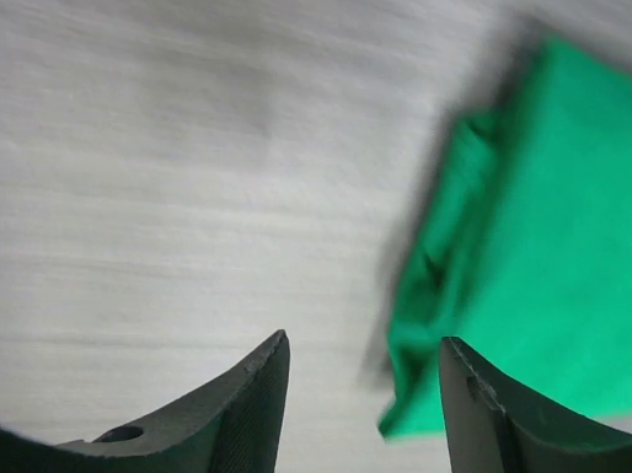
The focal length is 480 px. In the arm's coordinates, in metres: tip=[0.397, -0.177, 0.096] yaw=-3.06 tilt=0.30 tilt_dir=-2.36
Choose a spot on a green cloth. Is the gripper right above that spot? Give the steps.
Green cloth: pixel (592, 250)
Spot straight below the gripper: (324, 203)
Error right in the picture ~ 0.120 m
Error up in the picture ~ -0.022 m
Picture right, in the arm's axes = (cos(yaw), sin(yaw)) = (cos(-3.06), sin(-3.06)) = (-0.997, -0.082)
Picture up, in the arm's axes = (-sin(yaw), cos(yaw)) = (0.082, -0.997)
Move = error right * picture right + error up * picture up = 0.120 * (-0.997, -0.082) + (-0.022) * (0.082, -0.997) = (-0.121, 0.012) m
New position = tip + move = (0.397, -0.177) + (-0.121, 0.012) = (0.276, -0.165) m
Distance to move = sqrt((-0.121)**2 + 0.012**2) = 0.122 m
Lined up (within 0.02 m)? 0.122 >= 0.02, so no
